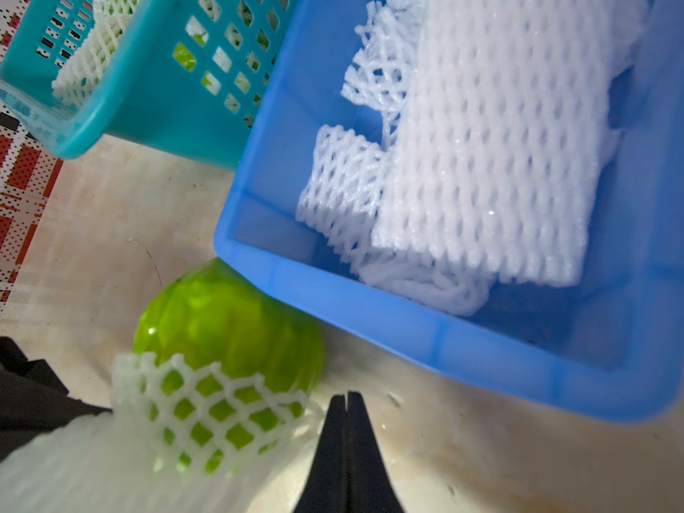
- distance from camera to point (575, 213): 0.082 metres
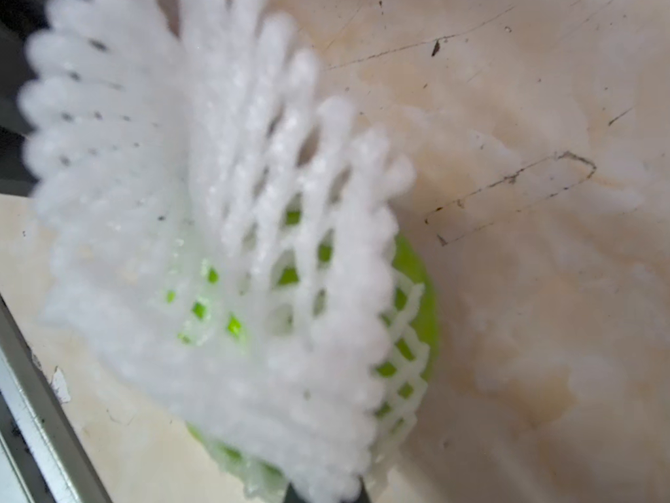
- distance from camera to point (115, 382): 0.175 metres
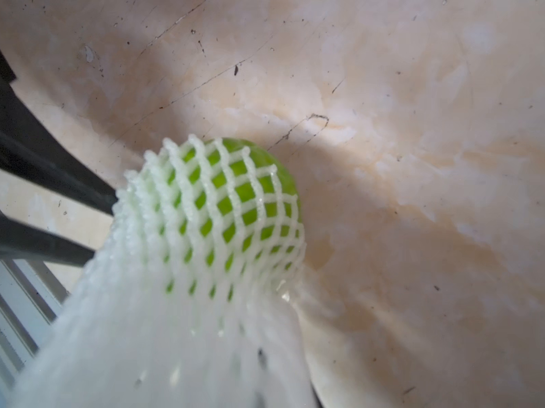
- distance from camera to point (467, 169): 0.117 metres
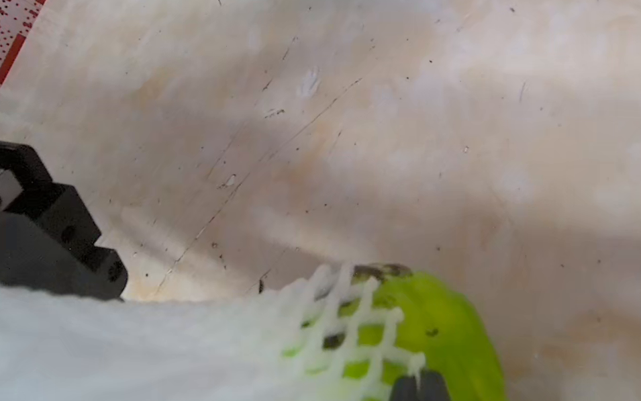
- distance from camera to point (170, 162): 0.330 metres
